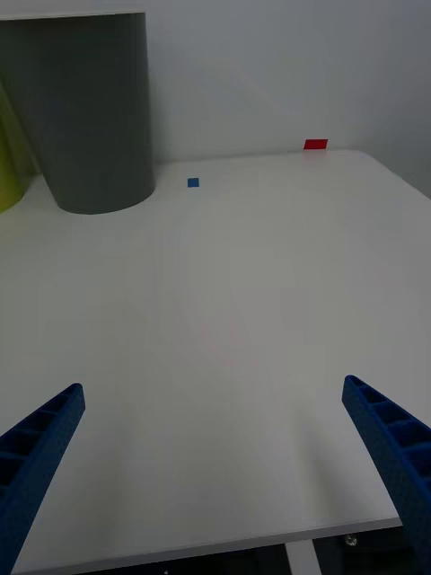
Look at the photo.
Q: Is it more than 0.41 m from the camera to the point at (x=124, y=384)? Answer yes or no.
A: no
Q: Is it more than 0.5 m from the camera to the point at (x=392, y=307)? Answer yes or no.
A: no
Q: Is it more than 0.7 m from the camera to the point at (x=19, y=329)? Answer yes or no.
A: no
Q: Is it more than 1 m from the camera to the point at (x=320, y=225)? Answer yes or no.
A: no
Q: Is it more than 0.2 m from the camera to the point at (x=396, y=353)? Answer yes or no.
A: yes
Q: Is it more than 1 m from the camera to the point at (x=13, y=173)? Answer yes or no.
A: no
